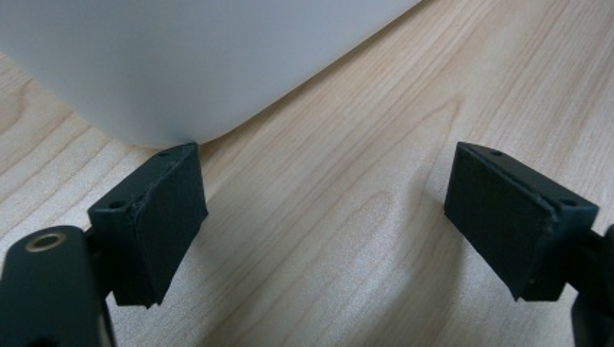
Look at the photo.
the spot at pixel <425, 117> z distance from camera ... 117mm.
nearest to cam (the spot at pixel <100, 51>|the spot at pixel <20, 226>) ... The spot at pixel <100, 51>.
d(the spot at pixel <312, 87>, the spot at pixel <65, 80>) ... 78mm.
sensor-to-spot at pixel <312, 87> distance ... 122mm.
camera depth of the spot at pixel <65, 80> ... 69mm.
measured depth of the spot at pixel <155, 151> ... 107mm.
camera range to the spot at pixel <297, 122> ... 116mm.
